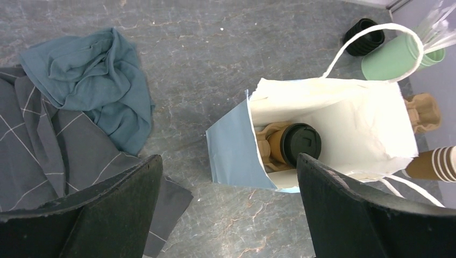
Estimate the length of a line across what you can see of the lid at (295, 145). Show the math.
Real size ≈ 8.0 cm
Opposite edges: (281, 151), (319, 135)
Apparent size = sqrt((319 - 281)^2 + (151 - 135)^2) = 41 px
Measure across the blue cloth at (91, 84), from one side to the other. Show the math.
Real size ≈ 14.6 cm
Opposite edges: (74, 110), (123, 37)
Apparent size = sqrt((123 - 74)^2 + (110 - 37)^2) = 88 px
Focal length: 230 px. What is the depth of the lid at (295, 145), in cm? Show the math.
Distance from the camera = focal length * real size / apparent size = 230 * 8.0 / 41 = 44.9 cm
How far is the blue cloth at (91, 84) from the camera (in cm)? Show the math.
Distance from the camera = focal length * real size / apparent size = 230 * 14.6 / 88 = 38.2 cm
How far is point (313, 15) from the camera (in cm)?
67.5
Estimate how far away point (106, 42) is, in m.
0.384
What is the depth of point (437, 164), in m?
0.564
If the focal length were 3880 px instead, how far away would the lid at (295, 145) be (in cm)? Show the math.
Distance from the camera = focal length * real size / apparent size = 3880 * 8.0 / 41 = 757.1 cm
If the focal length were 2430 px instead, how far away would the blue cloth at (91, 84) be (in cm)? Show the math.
Distance from the camera = focal length * real size / apparent size = 2430 * 14.6 / 88 = 403.2 cm
